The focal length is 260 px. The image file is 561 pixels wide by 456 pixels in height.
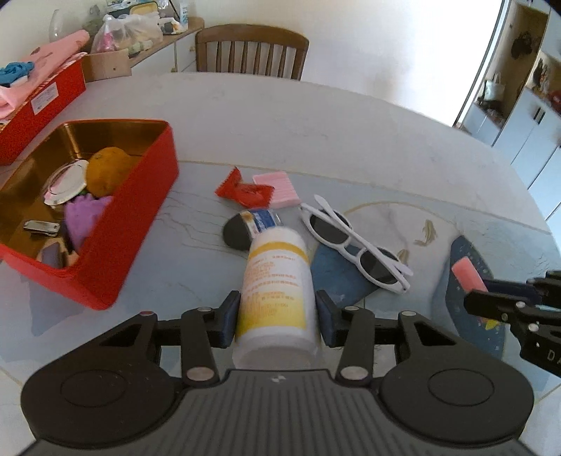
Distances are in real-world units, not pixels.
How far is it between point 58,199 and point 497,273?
51.4 cm

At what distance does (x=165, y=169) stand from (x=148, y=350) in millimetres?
209

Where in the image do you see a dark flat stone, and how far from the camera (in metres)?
[236,232], 0.224 metres

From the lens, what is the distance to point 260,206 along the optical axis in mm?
245

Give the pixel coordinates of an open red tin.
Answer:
(106,218)

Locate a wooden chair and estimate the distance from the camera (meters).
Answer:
(252, 33), 0.810 meters

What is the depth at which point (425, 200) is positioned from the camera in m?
0.300

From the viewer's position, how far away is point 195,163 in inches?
11.40

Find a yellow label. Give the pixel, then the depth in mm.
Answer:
(275, 287), 123 mm

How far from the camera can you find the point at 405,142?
38.2 centimetres

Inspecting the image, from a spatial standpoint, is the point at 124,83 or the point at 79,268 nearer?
the point at 79,268

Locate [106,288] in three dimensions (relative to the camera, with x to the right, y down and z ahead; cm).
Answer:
(-13.1, 4.1, 16.7)

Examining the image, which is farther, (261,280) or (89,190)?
(89,190)

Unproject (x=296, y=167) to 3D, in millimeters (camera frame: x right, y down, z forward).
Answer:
(23, -78, 303)

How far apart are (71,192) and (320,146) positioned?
0.308 metres

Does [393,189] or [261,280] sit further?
[393,189]

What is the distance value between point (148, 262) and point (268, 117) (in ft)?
0.897

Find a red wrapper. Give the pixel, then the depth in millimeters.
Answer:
[244, 189], 245 millimeters

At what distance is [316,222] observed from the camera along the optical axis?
9.79 inches

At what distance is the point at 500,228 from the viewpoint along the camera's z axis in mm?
297

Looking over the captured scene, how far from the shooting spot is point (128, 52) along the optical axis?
1.582 ft

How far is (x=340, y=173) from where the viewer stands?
30.6cm

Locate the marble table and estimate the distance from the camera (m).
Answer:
(316, 132), 0.357 m
